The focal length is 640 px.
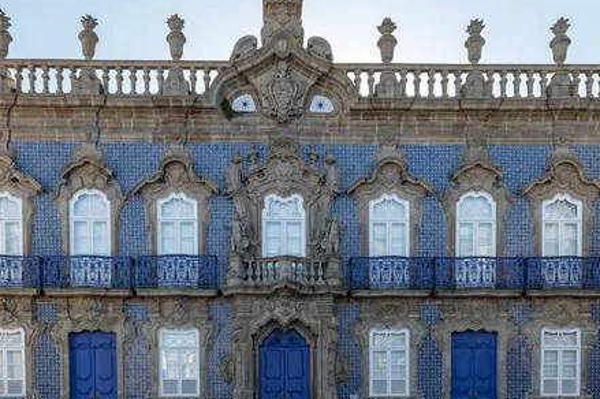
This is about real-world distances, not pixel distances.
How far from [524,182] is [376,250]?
3742 millimetres

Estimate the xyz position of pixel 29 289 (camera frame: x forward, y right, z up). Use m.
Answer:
(13.71, -5.92, -1.96)

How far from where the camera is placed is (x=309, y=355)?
14.1 meters

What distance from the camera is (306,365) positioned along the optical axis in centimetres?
1409

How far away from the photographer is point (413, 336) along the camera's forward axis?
47.2ft

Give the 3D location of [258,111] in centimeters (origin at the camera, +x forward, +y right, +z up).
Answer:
(1471, -95, 202)

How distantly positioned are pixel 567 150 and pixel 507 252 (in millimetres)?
2716

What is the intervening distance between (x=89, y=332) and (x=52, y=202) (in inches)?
120

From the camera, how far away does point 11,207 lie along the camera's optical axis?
1423 centimetres

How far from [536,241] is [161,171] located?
864cm

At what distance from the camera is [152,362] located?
14.1m

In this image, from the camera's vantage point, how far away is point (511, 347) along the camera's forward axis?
47.4 feet

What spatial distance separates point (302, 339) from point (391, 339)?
2.03 m

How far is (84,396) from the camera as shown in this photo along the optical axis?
14.0 meters

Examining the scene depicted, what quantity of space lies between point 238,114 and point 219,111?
0.45 m

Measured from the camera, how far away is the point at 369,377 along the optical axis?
1430cm

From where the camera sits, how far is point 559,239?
48.4 ft

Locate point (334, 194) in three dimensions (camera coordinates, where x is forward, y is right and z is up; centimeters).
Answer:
(1454, 77, 11)
